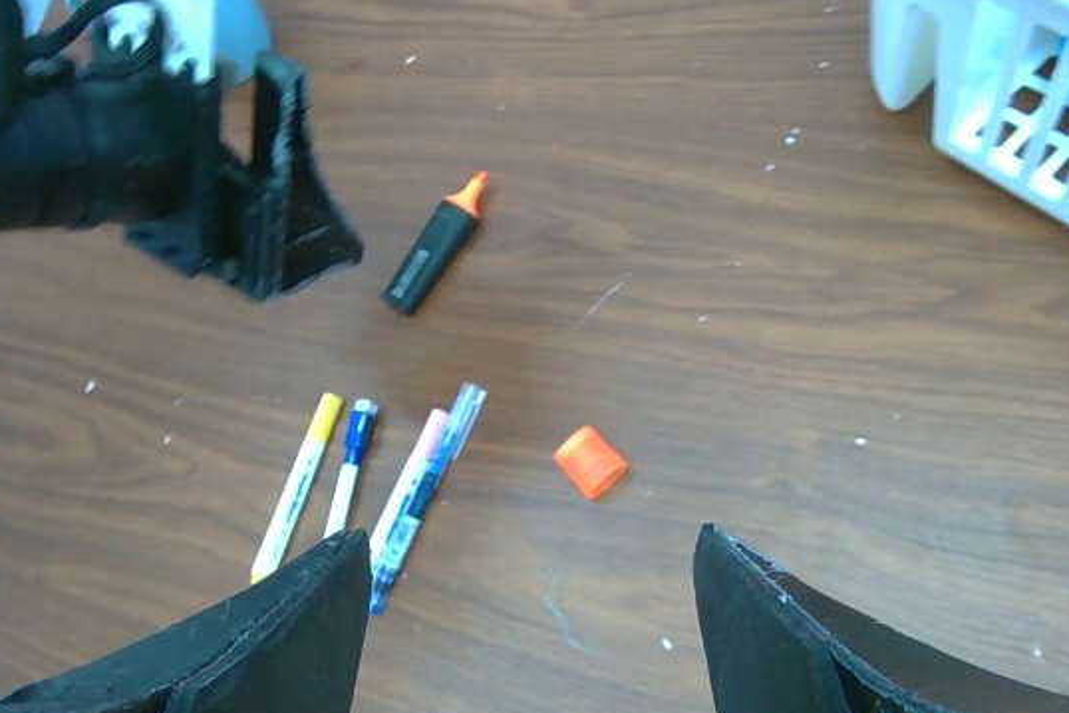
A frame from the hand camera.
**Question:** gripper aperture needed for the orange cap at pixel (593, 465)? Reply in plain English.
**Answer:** It measures about 3.4 cm.

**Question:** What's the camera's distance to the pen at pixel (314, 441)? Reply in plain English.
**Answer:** 47.4 cm, roughly.

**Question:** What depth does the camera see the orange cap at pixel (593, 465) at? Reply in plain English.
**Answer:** That's 41.1 cm.

